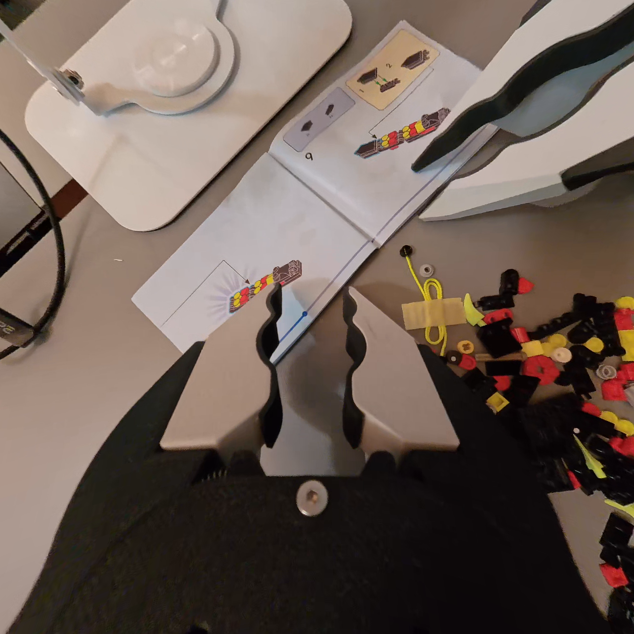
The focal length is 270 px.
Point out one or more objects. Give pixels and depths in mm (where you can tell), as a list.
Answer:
- yellow string (433, 301)
- black cable (61, 265)
- tabletop (86, 394): 171 mm
- open instruction booklet (291, 219): 172 mm

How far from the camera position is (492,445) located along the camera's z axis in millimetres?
63

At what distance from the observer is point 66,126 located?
0.661 feet

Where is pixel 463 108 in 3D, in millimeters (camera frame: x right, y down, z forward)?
(71, -102, 130)

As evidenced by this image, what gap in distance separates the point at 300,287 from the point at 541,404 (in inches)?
5.52

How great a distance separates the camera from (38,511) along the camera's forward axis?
0.162 metres

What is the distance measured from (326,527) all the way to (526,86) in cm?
18.2

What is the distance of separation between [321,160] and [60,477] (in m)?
0.259

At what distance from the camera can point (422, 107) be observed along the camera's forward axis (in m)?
0.176

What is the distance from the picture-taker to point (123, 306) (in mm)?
178

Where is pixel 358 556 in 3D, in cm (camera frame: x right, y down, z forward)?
(0.7, 3.9, 4.3)

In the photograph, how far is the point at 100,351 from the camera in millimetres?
174

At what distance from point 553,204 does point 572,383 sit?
0.096 m

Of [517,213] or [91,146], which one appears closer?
[517,213]

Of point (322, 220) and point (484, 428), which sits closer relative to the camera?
point (484, 428)

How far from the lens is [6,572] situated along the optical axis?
0.518 ft

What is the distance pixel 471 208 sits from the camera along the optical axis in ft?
0.436

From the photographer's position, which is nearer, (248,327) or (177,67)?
(248,327)
